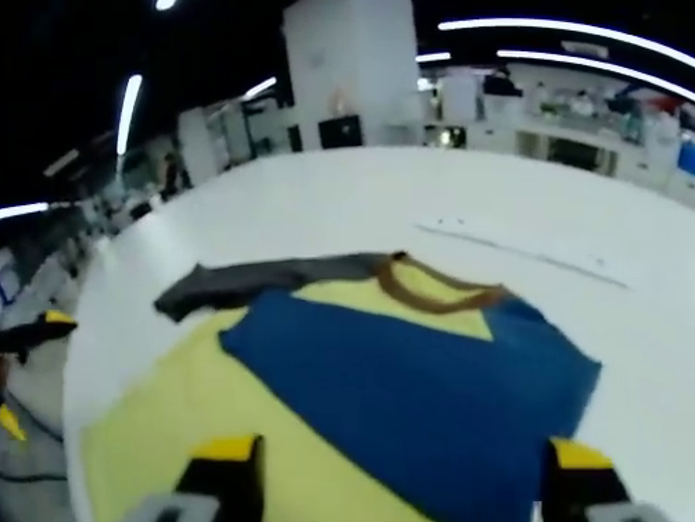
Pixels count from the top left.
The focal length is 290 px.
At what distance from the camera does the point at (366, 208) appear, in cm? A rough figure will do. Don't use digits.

fifty-one centimetres

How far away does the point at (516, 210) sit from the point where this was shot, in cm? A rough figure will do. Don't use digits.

forty-one centimetres

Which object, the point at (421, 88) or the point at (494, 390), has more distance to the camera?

the point at (421, 88)

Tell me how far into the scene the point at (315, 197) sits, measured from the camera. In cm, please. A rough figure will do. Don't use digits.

sixty-four centimetres

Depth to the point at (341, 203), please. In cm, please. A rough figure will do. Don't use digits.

fifty-six centimetres

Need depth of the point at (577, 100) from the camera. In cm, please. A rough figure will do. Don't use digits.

three hundred sixty-four centimetres

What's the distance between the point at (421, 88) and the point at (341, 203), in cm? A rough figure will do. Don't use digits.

three hundred twelve centimetres

